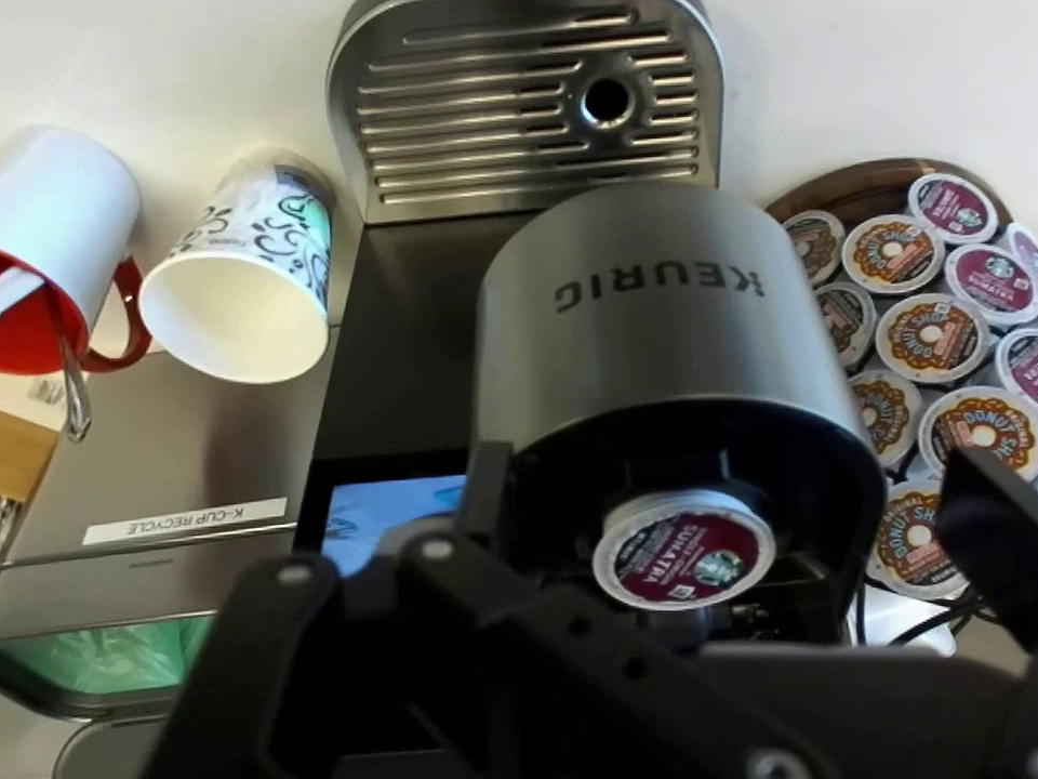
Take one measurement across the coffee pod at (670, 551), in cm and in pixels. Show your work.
Physical span ≈ 5.0 cm
Opposite edges: (591, 560), (775, 540)
Span in the image = √((775 − 591)² + (560 − 540)²) = 185 px
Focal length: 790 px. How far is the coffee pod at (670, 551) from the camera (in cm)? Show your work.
Depth = focal length × physical span / span in the image = 790 × 5.0 / 185 = 21.4 cm
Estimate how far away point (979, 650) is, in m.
0.448
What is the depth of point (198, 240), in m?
0.374
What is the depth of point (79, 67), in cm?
41.2
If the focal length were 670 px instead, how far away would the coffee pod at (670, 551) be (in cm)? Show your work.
Depth = focal length × physical span / span in the image = 670 × 5.0 / 185 = 18.1 cm
